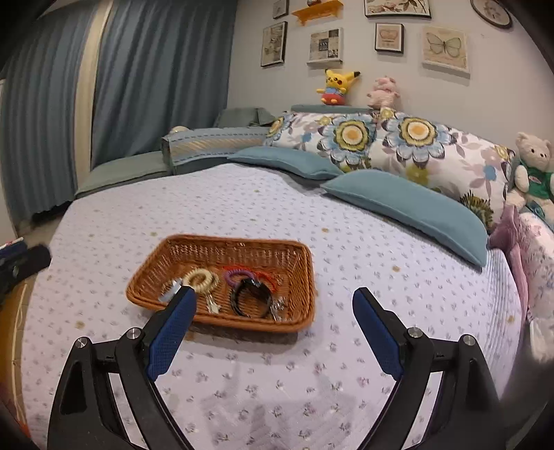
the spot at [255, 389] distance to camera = 20.9 centimeters.
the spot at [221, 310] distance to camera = 31.0 centimeters.
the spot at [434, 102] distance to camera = 71.4 centimeters.
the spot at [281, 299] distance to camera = 33.7 centimeters.
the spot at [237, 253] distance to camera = 40.5 centimeters.
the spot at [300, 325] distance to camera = 24.2 centimeters.
